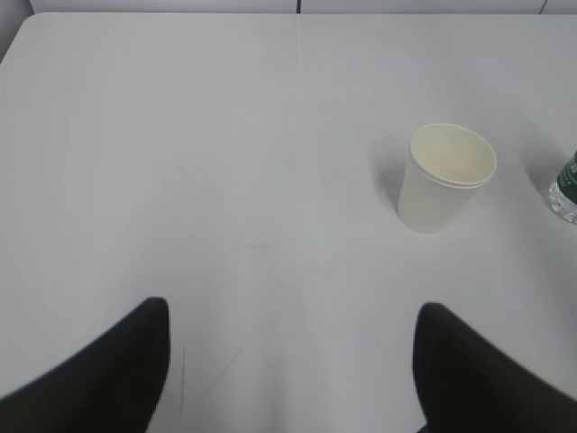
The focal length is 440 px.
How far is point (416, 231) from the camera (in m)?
0.419
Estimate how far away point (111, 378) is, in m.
0.080
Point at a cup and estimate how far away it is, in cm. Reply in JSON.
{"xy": [452, 162], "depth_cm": 40.3}
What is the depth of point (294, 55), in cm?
60.2
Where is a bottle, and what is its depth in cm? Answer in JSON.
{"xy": [563, 187], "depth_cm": 43.5}
